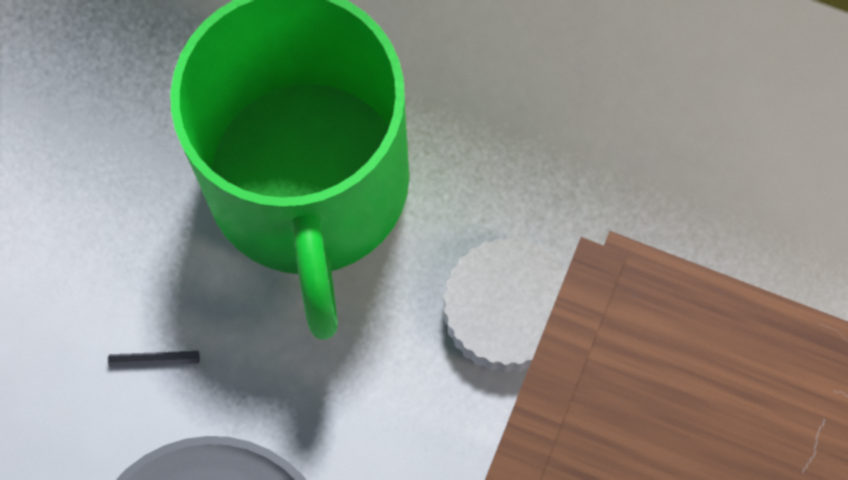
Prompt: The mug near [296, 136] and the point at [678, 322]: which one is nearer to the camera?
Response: point at [678, 322]

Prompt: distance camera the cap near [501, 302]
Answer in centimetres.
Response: 63.8

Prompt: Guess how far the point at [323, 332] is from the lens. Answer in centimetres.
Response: 59.6

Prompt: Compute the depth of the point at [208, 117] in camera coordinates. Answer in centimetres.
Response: 64.1

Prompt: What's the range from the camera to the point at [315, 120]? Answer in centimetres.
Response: 67.2

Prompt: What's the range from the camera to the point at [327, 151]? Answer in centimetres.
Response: 66.8

